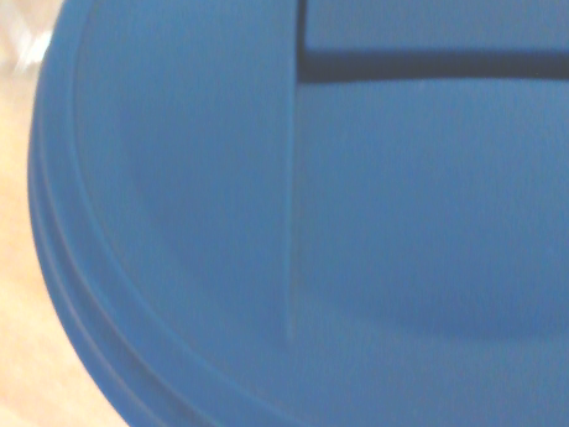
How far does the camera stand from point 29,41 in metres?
0.408

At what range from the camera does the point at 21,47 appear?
1.333 ft

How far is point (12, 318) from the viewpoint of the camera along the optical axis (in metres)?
0.376

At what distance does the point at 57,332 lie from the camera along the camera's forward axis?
37.9 centimetres

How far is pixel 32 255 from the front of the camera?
1.260 feet

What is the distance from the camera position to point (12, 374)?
371 millimetres

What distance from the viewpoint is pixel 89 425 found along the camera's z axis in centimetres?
37.4

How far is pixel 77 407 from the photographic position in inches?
14.72

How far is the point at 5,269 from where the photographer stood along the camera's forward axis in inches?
14.99
